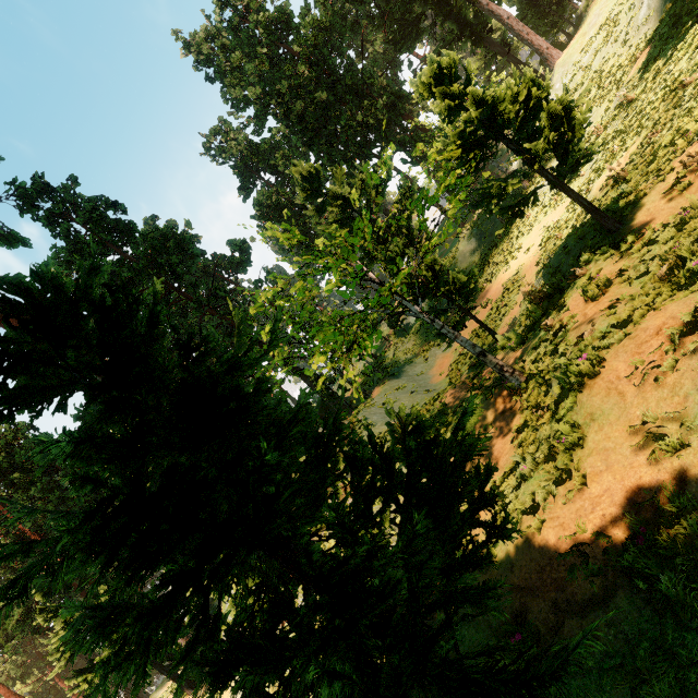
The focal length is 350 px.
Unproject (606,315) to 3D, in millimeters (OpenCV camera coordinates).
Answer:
(4908, -633, 6641)

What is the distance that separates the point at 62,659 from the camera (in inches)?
585

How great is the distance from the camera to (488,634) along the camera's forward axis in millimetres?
4895

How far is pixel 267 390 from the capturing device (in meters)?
2.05

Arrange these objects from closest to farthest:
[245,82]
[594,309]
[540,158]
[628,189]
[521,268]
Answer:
[594,309]
[540,158]
[628,189]
[521,268]
[245,82]

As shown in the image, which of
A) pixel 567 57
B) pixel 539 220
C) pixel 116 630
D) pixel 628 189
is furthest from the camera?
pixel 567 57

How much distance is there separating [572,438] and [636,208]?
6802 mm

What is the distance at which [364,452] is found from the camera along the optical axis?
3332 millimetres

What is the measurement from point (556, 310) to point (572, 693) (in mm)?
7895

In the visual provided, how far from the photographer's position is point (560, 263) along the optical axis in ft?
35.1

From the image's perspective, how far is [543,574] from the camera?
4688mm

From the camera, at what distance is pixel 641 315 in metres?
5.79

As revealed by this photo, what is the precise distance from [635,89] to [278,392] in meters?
22.5

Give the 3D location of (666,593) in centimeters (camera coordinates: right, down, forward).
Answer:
(313, 241, 344)

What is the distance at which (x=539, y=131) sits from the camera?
8797 millimetres

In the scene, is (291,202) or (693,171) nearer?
(693,171)

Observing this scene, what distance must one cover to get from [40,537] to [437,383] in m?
32.9

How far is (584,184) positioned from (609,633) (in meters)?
20.4

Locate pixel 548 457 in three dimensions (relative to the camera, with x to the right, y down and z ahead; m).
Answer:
(3.31, 1.80, 5.80)

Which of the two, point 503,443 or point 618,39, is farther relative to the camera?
point 618,39

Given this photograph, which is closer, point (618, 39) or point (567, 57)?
point (618, 39)

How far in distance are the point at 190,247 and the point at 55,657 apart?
77.3ft

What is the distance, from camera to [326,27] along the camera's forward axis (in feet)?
106
